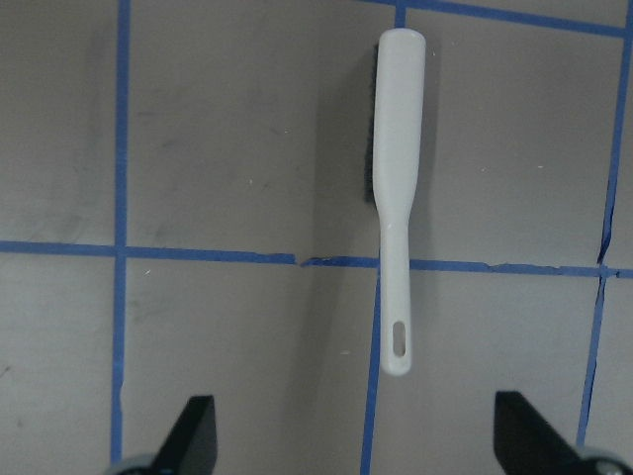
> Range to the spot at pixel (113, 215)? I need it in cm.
39.7 cm.
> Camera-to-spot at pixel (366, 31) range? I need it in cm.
41.1 cm.
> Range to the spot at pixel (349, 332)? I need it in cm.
44.2 cm.
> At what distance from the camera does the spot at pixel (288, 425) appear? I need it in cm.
44.3 cm.
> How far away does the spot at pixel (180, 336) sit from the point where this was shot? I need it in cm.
41.8 cm.
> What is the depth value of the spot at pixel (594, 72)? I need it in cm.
44.9 cm.
